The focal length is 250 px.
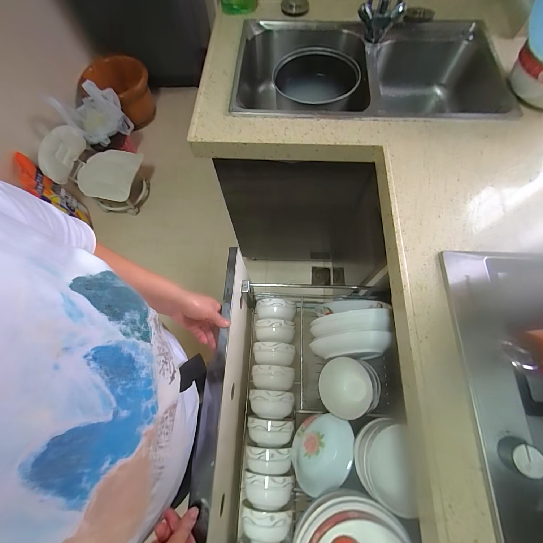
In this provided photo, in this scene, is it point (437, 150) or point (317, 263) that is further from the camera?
point (317, 263)

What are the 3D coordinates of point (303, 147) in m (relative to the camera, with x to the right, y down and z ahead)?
(0.072, -0.285, 0.580)

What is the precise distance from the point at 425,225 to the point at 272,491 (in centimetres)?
61.4

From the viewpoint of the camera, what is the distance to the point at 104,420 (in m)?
0.19

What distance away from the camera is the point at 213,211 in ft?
4.67

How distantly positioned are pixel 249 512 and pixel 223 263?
102.5cm

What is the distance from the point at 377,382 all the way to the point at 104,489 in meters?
0.53

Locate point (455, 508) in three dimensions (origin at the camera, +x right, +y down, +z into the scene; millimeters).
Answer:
(247, 318, 339)

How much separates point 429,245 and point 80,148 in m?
1.71

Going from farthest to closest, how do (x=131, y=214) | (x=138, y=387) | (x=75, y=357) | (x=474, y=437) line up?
(x=131, y=214) > (x=474, y=437) > (x=138, y=387) > (x=75, y=357)

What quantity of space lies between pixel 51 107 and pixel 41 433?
186.8 centimetres

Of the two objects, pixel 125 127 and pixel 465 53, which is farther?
pixel 125 127

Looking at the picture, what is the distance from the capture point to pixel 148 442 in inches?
8.52

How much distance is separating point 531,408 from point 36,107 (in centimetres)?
217.3

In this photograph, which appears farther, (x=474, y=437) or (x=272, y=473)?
(x=272, y=473)

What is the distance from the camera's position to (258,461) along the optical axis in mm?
533

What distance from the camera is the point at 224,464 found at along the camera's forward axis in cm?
56.4

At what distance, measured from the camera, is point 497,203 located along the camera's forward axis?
512 mm

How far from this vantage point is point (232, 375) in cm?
55.7

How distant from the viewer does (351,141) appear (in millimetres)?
576

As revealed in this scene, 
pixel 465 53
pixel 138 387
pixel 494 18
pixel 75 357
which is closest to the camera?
pixel 75 357

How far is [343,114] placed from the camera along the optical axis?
0.61 meters

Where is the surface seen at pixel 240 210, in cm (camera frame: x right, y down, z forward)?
(-10.7, -21.2, 87.5)
